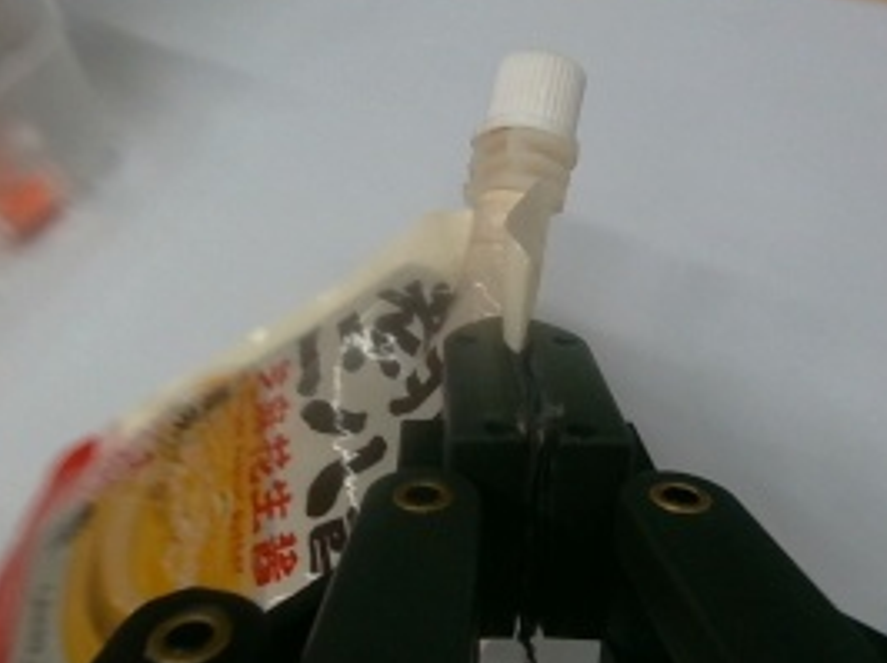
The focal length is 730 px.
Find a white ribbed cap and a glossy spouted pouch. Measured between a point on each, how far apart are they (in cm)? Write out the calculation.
White ribbed cap: at (538, 94), depth: about 12.2 cm
Glossy spouted pouch: at (208, 494), depth: about 11.4 cm
Difference across the image: about 8.5 cm
Depth difference = 12.2 - 11.4 = 0.8 cm
Straight-line distance = sqrt(difference across the image^2 + depth difference^2) = sqrt(8.5^2 + 0.8^2) = 8.5 cm
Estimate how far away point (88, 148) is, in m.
0.25
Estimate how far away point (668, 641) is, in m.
0.06
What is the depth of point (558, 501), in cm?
7.9
